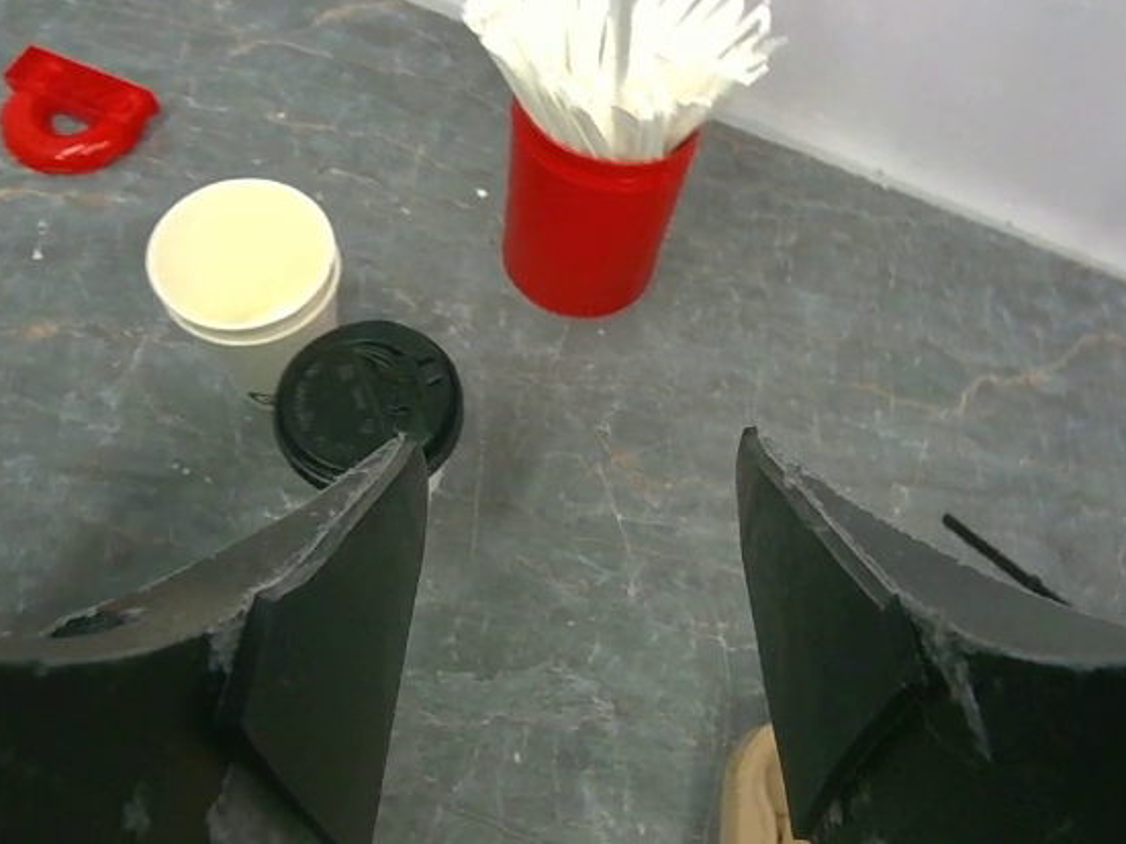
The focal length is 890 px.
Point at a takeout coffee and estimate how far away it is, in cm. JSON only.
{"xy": [364, 397], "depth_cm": 41.6}
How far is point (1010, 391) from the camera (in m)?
0.608
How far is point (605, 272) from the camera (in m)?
0.548
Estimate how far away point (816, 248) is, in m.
0.645
